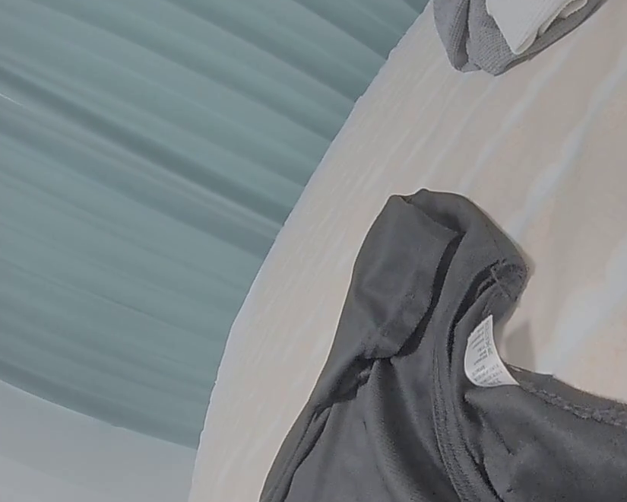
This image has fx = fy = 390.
**Question:** How do the surface at <593, 68> and the surface at <152, 373> compare, which is closer to the camera?
**Answer:** The surface at <593, 68>.

**Question:** Taking the surface at <467, 459> as the reference, how far behind it is the surface at <147, 233> in depth? Report lengths in millimeters.
**Answer:** 1621 mm.

**Question:** For the surface at <425, 15> and the surface at <486, 21>, which is farther from the camera?
**Answer:** The surface at <425, 15>.

**Question:** Depth estimate for the surface at <209, 370>, please. Report lengths in millimeters.
**Answer:** 2110 mm.

